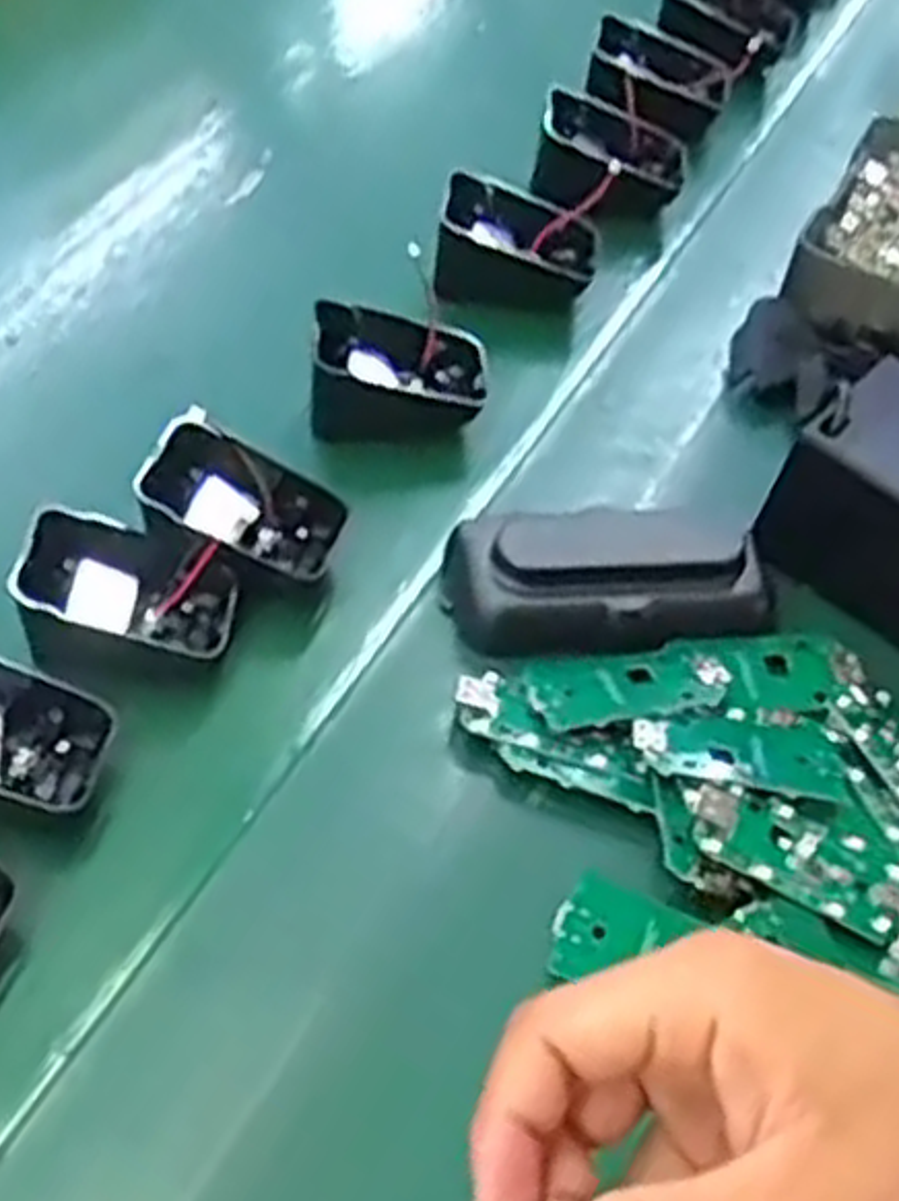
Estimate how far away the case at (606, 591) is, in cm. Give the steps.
Edge pixels: (439, 586), (763, 572)
Actual size ≈ 10.8 cm
Size in the image = √((763 − 439)² + (586 − 572)²) = 324 px
Focal length ≈ 1400 px
Distance from the camera = focal length × actual size / size in the image = 1400 × 10.8 / 324 = 46.7 cm
